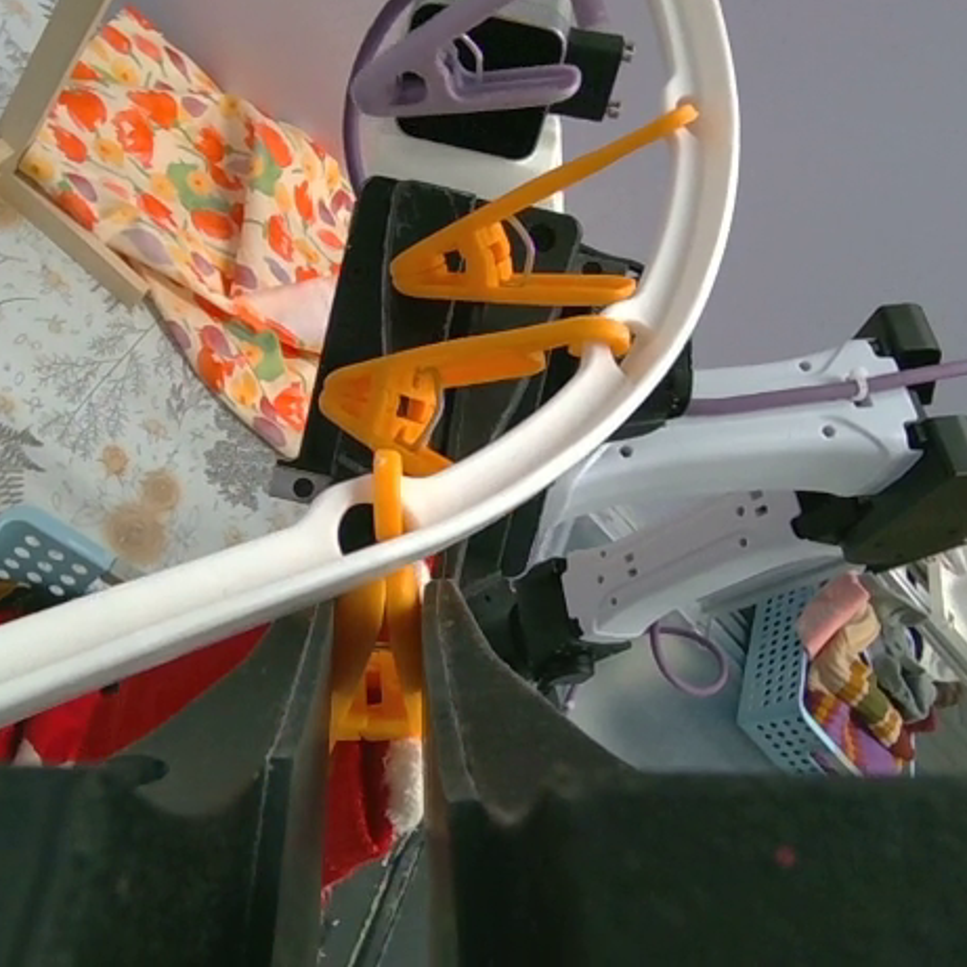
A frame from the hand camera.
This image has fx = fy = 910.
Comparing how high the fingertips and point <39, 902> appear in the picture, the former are higher.
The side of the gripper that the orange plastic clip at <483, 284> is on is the right.
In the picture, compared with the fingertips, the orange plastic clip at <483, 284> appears higher.
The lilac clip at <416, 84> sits 245 millimeters from the camera.
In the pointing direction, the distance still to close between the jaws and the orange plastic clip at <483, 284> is 90 millimeters.
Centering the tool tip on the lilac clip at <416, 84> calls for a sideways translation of 8 millimeters right.
